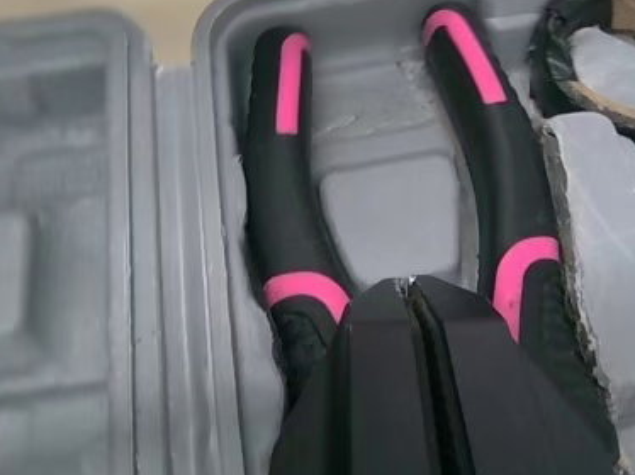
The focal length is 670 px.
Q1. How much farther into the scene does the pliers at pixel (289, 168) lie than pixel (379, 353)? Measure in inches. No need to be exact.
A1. Depth-wise, the pliers at pixel (289, 168) exceeds pixel (379, 353) by 2 in.

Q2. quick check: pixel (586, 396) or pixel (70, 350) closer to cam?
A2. Checking pixel (586, 396) against pixel (70, 350), the one with less depth is pixel (586, 396).

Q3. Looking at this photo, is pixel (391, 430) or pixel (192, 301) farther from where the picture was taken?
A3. From the camera's viewpoint, the farther of pixel (391, 430) and pixel (192, 301) is pixel (192, 301).

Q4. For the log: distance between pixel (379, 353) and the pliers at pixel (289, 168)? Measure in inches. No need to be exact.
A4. In the real scene, pixel (379, 353) and the pliers at pixel (289, 168) are separated by 2 in, point to point.

